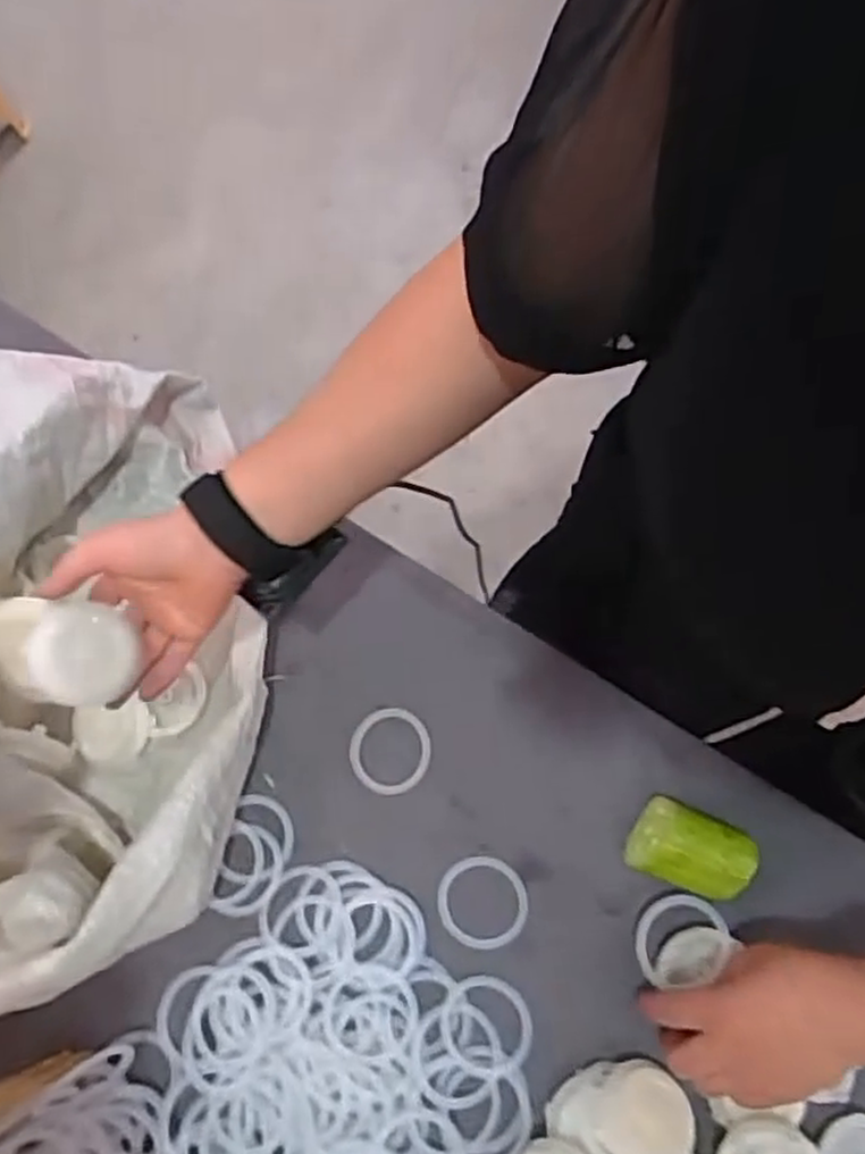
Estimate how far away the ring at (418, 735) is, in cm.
58.5
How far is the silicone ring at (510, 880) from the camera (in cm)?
55.3
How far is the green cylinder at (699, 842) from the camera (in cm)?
53.9
